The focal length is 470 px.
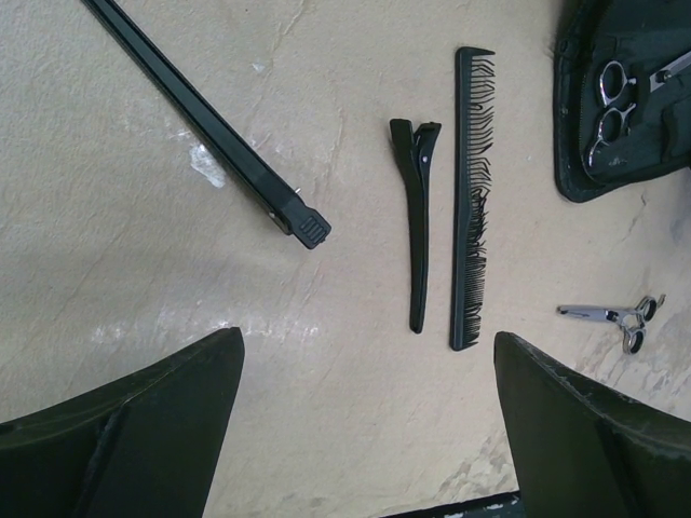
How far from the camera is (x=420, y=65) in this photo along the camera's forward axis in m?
0.225

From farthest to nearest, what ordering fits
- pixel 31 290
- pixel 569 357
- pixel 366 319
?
pixel 569 357 > pixel 366 319 > pixel 31 290

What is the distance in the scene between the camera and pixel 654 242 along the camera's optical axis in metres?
0.384

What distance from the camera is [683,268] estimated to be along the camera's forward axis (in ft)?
1.391

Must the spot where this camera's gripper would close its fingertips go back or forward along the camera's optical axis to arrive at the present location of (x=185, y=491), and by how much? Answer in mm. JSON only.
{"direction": "back", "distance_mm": 39}

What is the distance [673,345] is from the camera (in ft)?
1.481

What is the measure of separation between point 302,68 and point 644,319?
37.9 cm

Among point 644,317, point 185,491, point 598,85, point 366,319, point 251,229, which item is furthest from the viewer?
point 644,317

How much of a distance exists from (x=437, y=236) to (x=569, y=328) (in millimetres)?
165

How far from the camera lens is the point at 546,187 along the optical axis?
0.292m

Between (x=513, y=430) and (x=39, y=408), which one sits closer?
(x=513, y=430)

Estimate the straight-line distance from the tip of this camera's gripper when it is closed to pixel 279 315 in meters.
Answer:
0.079

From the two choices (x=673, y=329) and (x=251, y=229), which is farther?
(x=673, y=329)

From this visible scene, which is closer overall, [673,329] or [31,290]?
[31,290]

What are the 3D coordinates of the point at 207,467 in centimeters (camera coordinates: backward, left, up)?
(-12.3, 3.5, -5.4)

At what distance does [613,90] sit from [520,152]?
3.44 inches

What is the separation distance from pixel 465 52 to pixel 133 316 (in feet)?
0.648

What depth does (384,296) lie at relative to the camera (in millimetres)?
246

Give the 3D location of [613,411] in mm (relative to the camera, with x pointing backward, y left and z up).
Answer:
(-78, -48, -27)

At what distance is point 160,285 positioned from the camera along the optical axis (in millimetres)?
189

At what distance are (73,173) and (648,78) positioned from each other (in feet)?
1.159

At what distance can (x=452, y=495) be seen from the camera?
0.316 m

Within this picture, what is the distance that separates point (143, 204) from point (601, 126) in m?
0.279

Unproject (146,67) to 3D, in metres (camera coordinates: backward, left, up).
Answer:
(-0.167, 0.068, 0.066)

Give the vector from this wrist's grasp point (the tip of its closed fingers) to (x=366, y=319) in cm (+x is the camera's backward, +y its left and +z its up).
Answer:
(-9.6, -0.5, -0.6)

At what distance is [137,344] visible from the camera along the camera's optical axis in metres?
0.190

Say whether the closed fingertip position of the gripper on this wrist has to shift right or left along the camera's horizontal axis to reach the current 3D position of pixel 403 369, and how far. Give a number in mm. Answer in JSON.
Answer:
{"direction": "right", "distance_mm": 27}
